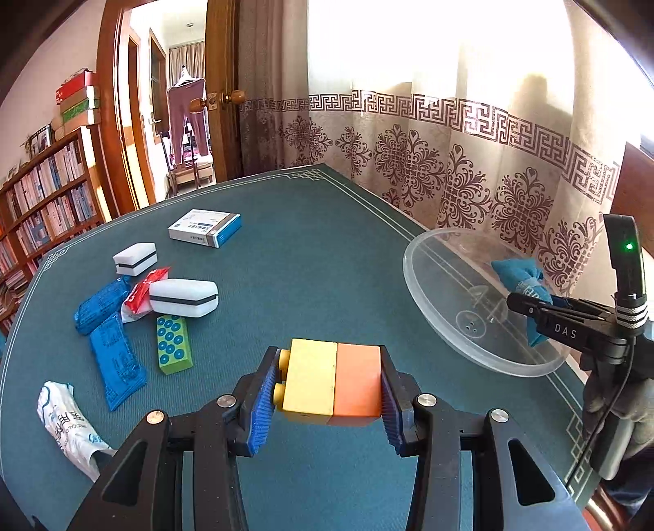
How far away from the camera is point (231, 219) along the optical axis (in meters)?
0.331

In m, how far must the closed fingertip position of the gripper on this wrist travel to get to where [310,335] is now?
0.093

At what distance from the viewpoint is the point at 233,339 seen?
214mm

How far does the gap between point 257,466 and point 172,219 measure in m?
0.415

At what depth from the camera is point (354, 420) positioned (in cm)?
9.2

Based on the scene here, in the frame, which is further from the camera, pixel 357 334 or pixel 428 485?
pixel 357 334

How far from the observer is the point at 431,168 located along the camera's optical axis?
38.0 centimetres

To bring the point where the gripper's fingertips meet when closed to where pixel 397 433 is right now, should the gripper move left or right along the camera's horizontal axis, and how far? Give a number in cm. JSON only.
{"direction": "right", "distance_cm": 2.2}

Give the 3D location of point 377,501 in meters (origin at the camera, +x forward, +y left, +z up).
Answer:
(0.120, -0.032, -0.143)

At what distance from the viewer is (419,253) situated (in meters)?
0.274

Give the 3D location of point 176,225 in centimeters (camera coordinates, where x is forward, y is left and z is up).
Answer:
(32.3, 23.0, 9.4)

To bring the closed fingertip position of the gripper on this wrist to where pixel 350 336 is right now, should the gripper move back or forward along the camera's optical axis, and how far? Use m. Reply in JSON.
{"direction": "forward", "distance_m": 0.091}

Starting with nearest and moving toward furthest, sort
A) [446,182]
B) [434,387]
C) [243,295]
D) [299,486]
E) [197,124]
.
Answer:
1. [299,486]
2. [434,387]
3. [243,295]
4. [446,182]
5. [197,124]

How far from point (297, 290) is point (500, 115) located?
0.334 metres

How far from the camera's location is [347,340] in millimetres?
218

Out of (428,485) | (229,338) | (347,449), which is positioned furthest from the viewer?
(229,338)

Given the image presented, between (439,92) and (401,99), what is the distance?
0.146 meters

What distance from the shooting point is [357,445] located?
152 mm

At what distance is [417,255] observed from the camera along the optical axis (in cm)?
26.9

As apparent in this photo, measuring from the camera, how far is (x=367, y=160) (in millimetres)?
476

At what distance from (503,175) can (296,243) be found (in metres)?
0.323

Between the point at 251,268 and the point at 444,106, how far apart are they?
0.390 meters

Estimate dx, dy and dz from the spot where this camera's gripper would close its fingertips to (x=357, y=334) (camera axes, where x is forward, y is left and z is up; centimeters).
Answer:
(9.3, -2.5, -0.8)

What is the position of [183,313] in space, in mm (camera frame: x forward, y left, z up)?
(200, 132, -24)

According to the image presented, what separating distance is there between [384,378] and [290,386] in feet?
0.122

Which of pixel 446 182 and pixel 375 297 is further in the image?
pixel 446 182
